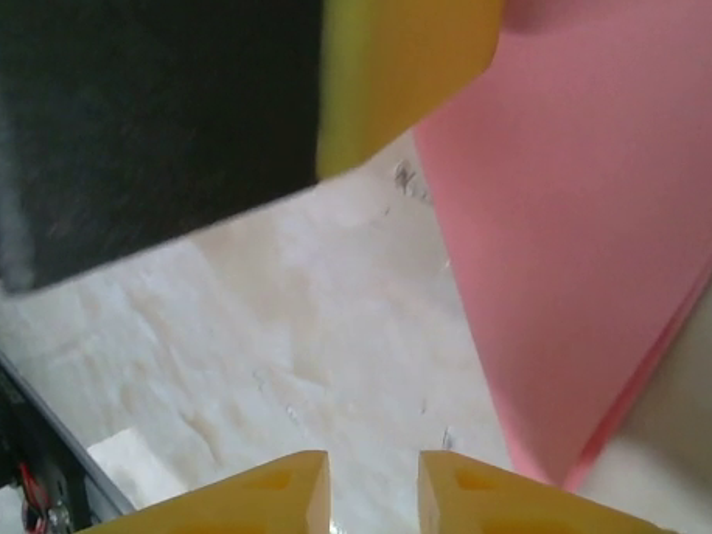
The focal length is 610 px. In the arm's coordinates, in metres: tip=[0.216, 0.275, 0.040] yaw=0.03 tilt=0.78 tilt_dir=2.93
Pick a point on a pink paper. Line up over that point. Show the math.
Pink paper: at (597, 171)
Where the gripper would land: (488, 403)
Error right in the image ≈ 0.017 m
Error up in the image ≈ 0.045 m
Image right, in the arm's axes = (cos(yaw), sin(yaw)) = (cos(0.03), sin(0.03)) = (1.000, 0.030)
Image up, in the arm's axes = (-sin(yaw), cos(yaw)) = (-0.030, 1.000)
Move = error right × image right + error up × image up = 0.017 × (1.000, 0.030) + 0.045 × (-0.030, 1.000) = (0.016, 0.046) m
New position = tip + move = (0.216, 0.275) + (0.016, 0.046) = (0.232, 0.321) m
Distance to move = √(0.016² + 0.046²) = 0.049 m
Lined up before the move (within 0.02 m)? 0.049 ≥ 0.02, so no
